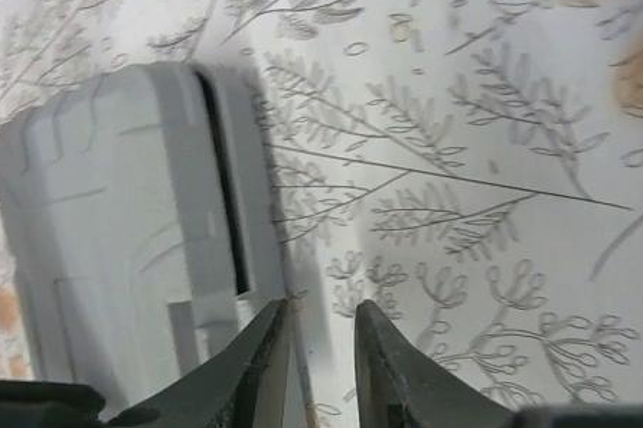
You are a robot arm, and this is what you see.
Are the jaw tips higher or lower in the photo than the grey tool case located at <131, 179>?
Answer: In the photo, the jaw tips appear lower than the grey tool case located at <131, 179>.
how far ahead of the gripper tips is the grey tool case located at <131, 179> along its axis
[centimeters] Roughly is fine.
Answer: Estimated 5cm.
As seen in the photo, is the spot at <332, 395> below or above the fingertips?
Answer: The spot at <332, 395> appears below the fingertips in the photo.
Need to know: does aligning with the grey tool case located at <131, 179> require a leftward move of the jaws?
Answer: yes
